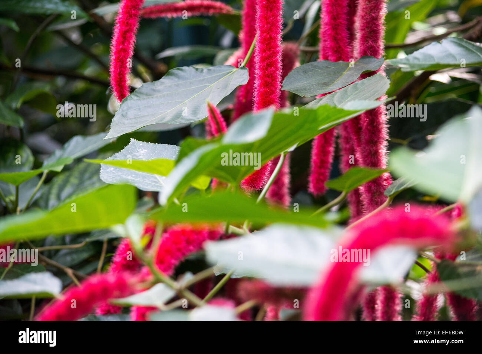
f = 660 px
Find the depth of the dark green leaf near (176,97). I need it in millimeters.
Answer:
748 mm
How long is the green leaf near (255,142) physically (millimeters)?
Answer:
195 mm
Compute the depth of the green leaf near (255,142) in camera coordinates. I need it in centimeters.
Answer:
55.0 cm
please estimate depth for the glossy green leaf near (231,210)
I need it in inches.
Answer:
17.6 in
